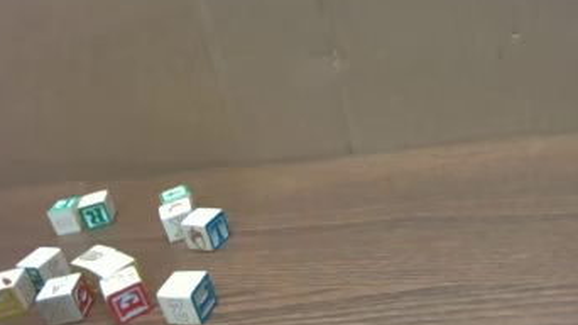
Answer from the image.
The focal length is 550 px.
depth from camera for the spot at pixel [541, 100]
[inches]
22.1
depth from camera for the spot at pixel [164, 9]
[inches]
25.7
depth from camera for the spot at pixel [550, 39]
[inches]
21.0
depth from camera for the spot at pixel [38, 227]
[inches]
27.1
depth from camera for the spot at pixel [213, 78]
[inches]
26.5
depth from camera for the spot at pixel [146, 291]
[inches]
18.1
